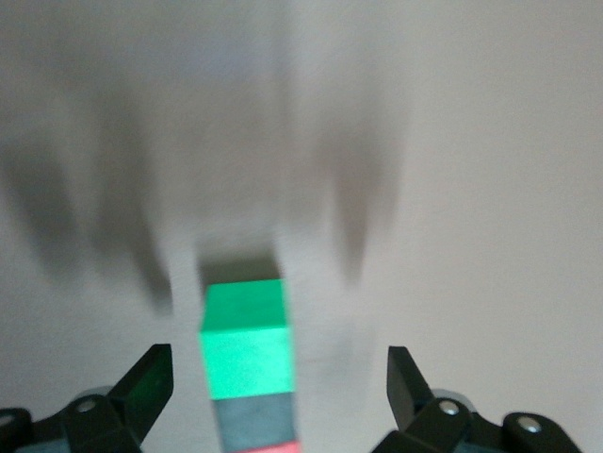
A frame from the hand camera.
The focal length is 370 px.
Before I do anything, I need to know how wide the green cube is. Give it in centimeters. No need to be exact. Somewhere near 3 cm.
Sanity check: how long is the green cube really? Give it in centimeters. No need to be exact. 5 cm or so.
